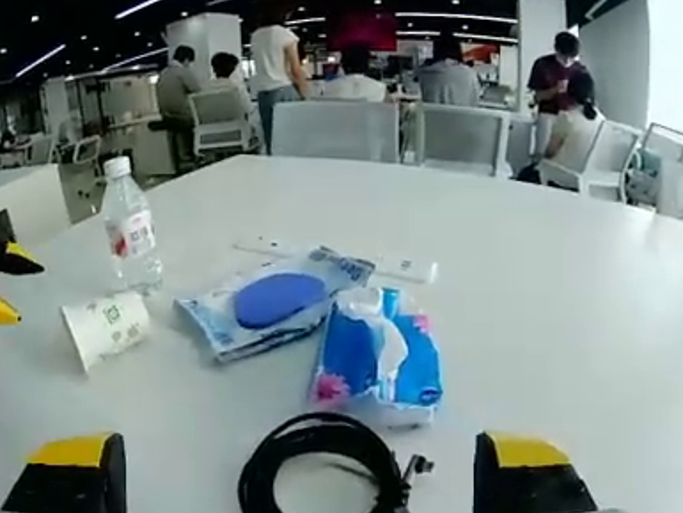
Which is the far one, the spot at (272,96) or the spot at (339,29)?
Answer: The spot at (339,29).
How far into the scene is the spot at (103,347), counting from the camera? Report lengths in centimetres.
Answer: Around 30.7 centimetres.
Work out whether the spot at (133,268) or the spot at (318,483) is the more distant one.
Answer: The spot at (133,268).
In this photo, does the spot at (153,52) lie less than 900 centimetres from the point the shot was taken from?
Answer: Yep.
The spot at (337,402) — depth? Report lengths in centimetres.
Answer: Around 27.9 centimetres.
